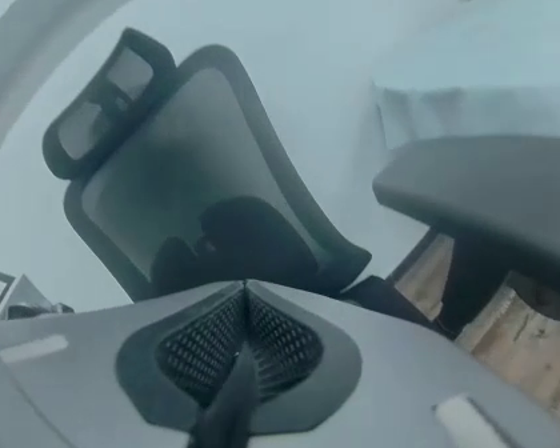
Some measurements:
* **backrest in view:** yes
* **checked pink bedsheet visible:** no
